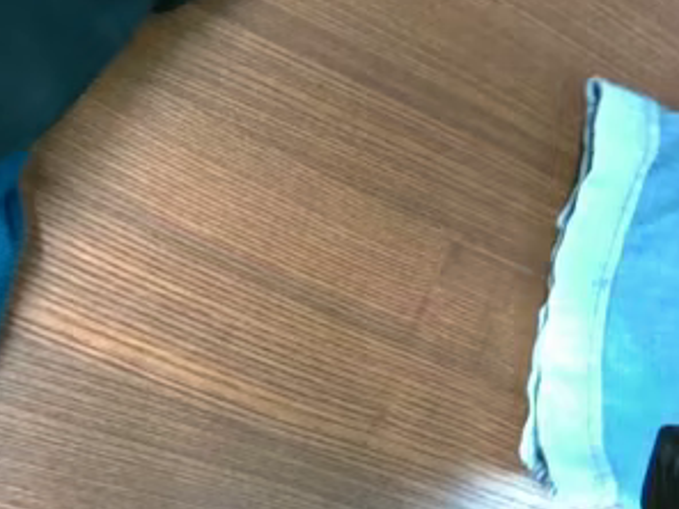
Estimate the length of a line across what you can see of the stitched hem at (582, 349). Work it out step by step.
Actual span ~ 19.1 cm
Opposite edges: (565, 499), (613, 85)
Apparent span = sqrt((613 - 565)**2 + (499 - 85)**2) = 417 px
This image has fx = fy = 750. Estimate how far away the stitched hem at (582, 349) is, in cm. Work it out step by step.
Distance = focal length * actual span / apparent span = 750 * 19.1 / 417 = 34.4 cm
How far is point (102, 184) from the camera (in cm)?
26.9
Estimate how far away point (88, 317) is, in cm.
26.5
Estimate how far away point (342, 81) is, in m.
0.305
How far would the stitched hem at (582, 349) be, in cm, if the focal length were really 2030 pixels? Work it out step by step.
Distance = focal length * actual span / apparent span = 2030 * 19.1 / 417 = 93.0 cm
